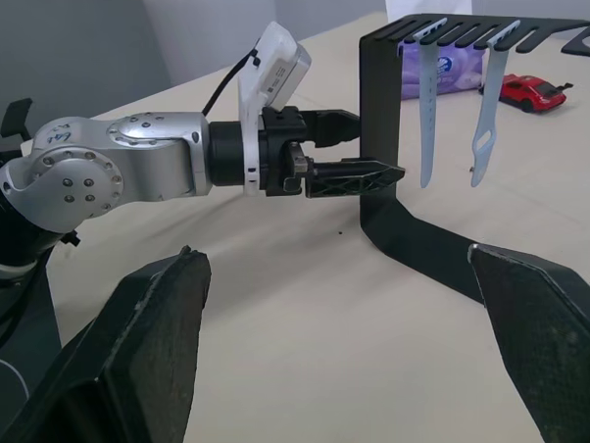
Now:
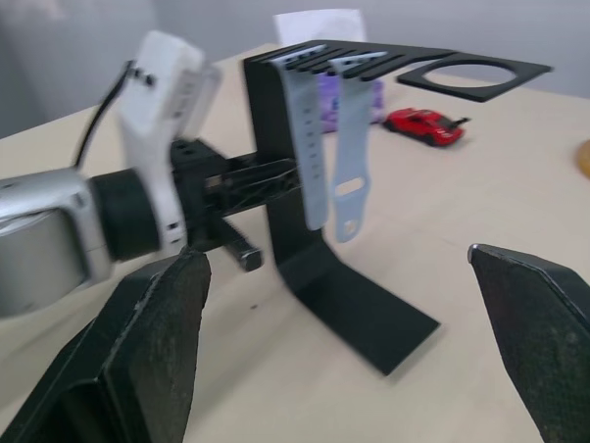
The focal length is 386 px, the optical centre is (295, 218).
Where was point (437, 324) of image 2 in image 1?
hidden
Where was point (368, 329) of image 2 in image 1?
[437, 266]
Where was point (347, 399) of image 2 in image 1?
[411, 316]
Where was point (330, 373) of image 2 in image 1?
[399, 296]
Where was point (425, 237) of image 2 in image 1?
[506, 195]
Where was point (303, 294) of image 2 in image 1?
[381, 233]
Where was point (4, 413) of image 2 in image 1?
hidden
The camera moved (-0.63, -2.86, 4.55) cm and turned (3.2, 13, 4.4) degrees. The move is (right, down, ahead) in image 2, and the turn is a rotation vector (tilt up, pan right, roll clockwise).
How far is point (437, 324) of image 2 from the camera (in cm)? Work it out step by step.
Match in image 1: hidden, so can't triangulate
Depth by eye: about 26.2 cm
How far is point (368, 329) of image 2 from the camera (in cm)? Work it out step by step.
Match in image 1: (437, 266)
Lens distortion: small
With the camera's turn undone = (437, 266) rotated by (-3.2, -13, -4.4) degrees = (348, 278)
Disparity in y = 278 - 329 = -51 px
Pixels from centre = 278 - 218 = 60 px
Depth = (focal length * move down - pixels from centre * move ahead) / disparity = (386 * (-2.86) - 60 * 4.55) / (-51) = (-1103.96 - 273) / (-51) = -1376.96 / (-51) = 27.0 cm
